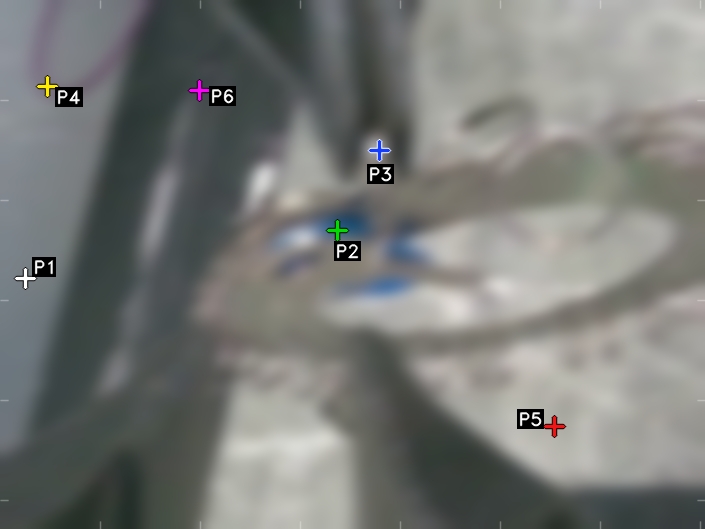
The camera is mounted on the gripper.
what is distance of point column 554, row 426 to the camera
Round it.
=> 40 cm
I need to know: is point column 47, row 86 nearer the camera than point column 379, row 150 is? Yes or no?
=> No
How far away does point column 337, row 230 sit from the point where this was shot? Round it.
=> 16 cm
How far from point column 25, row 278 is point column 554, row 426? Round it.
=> 32 cm
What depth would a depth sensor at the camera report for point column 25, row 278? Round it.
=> 52 cm
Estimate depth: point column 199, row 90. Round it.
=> 51 cm
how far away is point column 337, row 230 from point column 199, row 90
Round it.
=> 38 cm
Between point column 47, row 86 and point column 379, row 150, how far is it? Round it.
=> 48 cm
